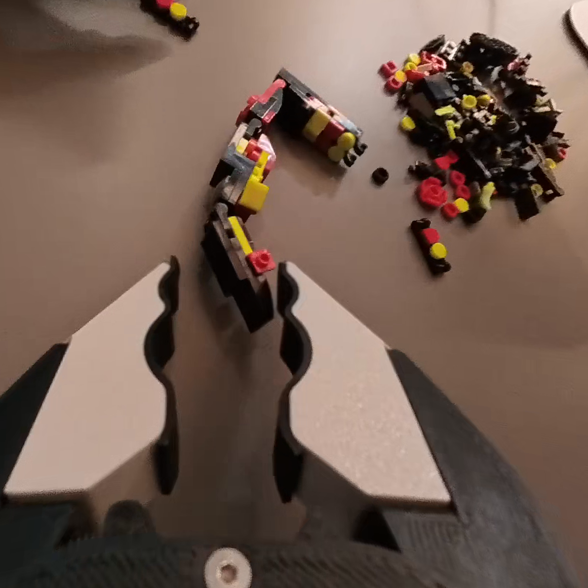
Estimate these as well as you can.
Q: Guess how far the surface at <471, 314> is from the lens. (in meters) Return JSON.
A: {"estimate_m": 0.212}
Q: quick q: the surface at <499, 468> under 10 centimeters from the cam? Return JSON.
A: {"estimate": true}
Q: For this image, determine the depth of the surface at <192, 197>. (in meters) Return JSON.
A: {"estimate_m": 0.164}
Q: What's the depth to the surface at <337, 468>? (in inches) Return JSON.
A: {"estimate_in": 2.7}
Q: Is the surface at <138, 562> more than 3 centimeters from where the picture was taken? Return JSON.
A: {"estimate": true}
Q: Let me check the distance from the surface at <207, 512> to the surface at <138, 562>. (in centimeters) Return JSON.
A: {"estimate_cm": 9.3}
